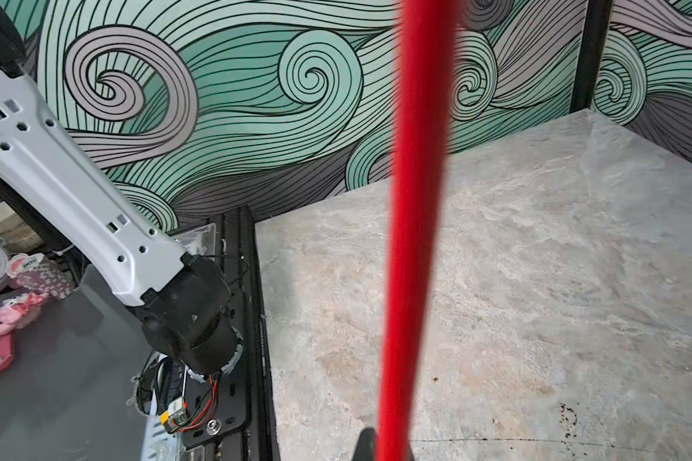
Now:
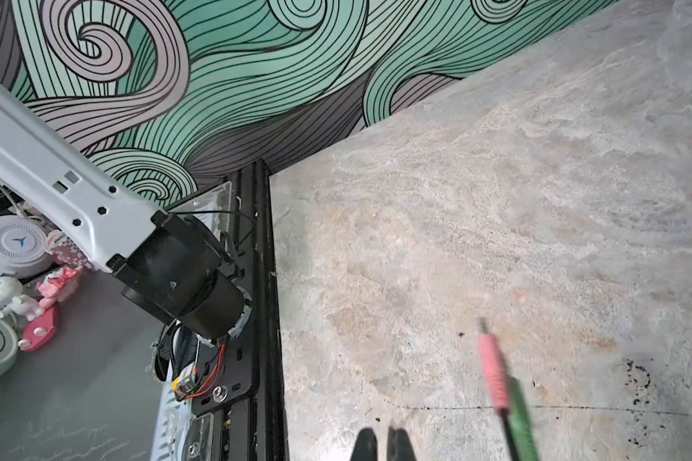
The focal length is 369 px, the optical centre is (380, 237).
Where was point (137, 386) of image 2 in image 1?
[116, 419]
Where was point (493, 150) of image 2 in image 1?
[458, 226]
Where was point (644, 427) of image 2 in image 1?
[572, 454]
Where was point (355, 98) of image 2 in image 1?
[339, 164]
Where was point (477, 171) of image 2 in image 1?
[446, 242]
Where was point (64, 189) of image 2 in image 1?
[114, 229]
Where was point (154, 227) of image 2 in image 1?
[182, 265]
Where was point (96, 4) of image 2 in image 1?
[122, 56]
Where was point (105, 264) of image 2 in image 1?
[138, 297]
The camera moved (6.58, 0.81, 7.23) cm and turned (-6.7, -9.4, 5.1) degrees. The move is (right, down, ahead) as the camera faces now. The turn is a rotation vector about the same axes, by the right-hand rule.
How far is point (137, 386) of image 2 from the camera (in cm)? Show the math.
Match in image 1: (116, 419)
Lens distortion: small, but non-square pixels can throw off triangulation
Depth ≈ 43.1 cm
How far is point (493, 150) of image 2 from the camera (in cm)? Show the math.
Match in image 1: (458, 226)
Lens distortion: small
Without the rotation = (458, 226) rotated by (6.7, 9.4, -5.1) degrees = (522, 171)
Shift in x = 522 - 493 = 29 px
Pixels from centre = 522 - 380 = 142 px
Depth = (focal length · move right - pixels from centre · move ahead) / shift = (369 · 6.58 - 142 · 7.23) / 29 = (2428.02 - 1026.66) / 29 = 1401.36 / 29 = 48.3 cm
